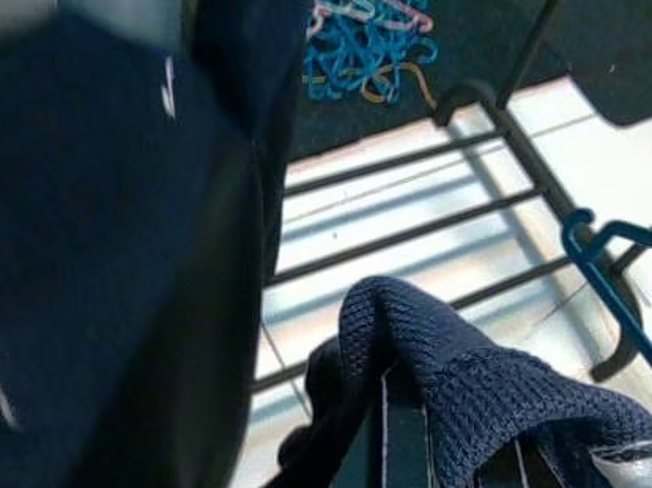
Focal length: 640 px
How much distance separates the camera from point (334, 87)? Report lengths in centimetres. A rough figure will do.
108
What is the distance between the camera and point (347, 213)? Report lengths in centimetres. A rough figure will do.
97
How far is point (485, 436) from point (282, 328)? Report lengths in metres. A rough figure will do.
0.81
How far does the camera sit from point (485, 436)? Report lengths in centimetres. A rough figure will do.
7
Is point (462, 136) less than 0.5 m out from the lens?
no
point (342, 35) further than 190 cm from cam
no
